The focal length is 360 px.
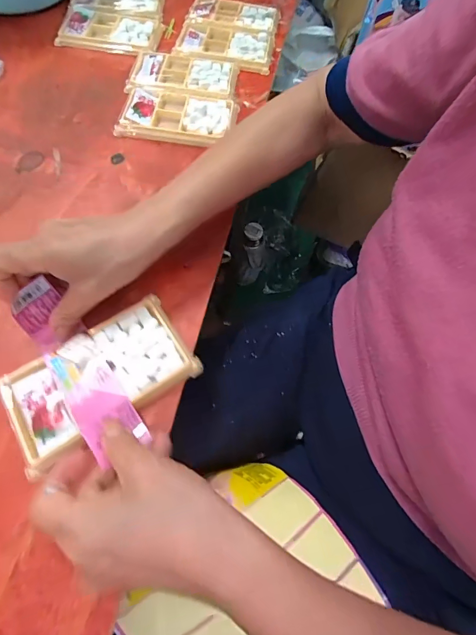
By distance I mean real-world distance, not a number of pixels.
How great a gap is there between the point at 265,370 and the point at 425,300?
181 mm

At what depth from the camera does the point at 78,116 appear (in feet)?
1.29

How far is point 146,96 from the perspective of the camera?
40.9cm

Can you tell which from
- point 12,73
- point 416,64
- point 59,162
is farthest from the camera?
point 12,73

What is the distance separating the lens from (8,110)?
0.39 meters

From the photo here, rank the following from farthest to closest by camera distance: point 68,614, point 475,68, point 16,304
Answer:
1. point 16,304
2. point 68,614
3. point 475,68

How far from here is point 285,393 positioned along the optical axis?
1.241ft

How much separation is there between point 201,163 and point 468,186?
0.20 m

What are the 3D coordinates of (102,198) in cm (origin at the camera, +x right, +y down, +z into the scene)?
(-14.0, -12.6, 36.0)

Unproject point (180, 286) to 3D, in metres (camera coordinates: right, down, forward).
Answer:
(-0.053, -0.032, 0.335)

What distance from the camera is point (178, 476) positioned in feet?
0.75

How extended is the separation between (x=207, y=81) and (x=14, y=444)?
1.425ft

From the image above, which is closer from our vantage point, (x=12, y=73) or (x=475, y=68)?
(x=475, y=68)

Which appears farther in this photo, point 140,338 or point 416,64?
point 140,338

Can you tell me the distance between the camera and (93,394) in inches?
11.04

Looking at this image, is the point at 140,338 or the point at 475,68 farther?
the point at 140,338

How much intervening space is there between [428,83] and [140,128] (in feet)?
0.96

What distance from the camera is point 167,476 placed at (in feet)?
0.75

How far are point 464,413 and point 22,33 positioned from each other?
65.6 centimetres

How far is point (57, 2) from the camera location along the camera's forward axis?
1.535ft

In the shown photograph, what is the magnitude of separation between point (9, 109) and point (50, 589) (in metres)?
0.46

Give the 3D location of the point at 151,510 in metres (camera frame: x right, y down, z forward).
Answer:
(-0.047, 0.100, 0.211)

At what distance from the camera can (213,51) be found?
17.81 inches
